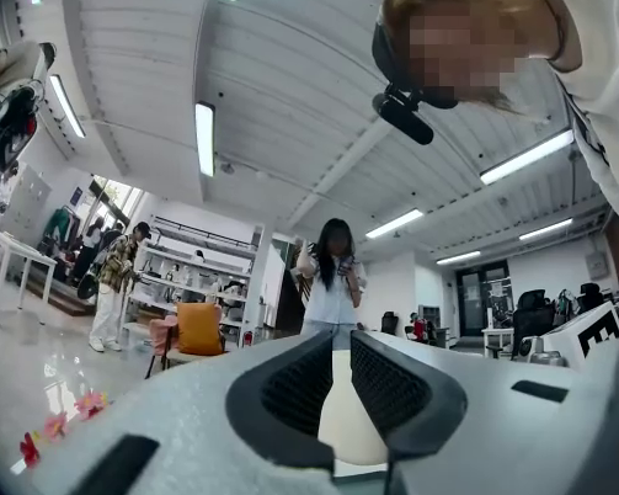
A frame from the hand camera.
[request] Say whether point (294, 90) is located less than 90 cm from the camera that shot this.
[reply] No
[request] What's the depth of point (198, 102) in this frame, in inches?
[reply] 56.6 in
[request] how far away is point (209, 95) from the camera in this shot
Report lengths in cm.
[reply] 168.4 cm
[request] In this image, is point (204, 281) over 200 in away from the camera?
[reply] No
